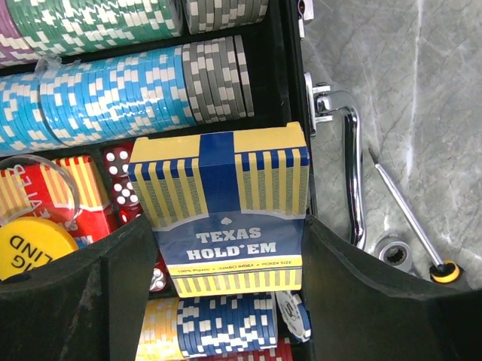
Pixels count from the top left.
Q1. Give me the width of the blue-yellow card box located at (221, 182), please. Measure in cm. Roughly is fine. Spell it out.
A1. Six centimetres.

